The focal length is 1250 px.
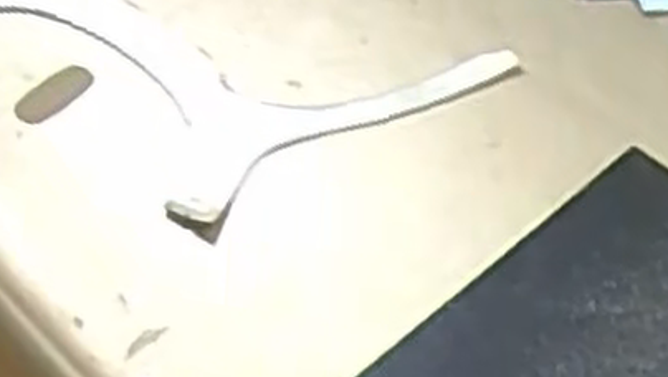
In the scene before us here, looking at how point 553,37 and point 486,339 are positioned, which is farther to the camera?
point 553,37

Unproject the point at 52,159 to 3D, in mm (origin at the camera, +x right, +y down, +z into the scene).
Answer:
(-131, -14, 593)

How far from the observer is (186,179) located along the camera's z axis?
1.916 ft

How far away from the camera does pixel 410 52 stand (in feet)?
2.066

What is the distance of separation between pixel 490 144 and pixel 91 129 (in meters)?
0.191

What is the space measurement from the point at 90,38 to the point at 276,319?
0.196m

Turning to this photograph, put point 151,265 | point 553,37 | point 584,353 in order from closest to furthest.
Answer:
point 584,353
point 151,265
point 553,37

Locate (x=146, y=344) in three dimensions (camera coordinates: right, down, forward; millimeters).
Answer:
(-78, 65, 536)

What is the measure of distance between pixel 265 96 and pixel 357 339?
0.518ft

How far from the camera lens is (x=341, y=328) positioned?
1.741ft

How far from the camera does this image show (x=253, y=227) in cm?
57.0

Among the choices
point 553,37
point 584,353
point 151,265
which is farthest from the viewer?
point 553,37

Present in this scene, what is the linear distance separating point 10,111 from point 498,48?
0.241 m

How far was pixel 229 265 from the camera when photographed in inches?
22.01

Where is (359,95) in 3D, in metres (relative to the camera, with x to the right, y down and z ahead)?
(0.013, -0.046, 0.615)

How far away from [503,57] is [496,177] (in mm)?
74

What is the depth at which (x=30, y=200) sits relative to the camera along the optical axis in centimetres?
57.3

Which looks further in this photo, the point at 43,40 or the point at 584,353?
the point at 43,40

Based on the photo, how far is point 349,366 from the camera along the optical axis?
0.513m

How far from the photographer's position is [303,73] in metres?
0.631

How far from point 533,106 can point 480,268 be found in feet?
0.361

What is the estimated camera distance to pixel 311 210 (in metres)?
0.574
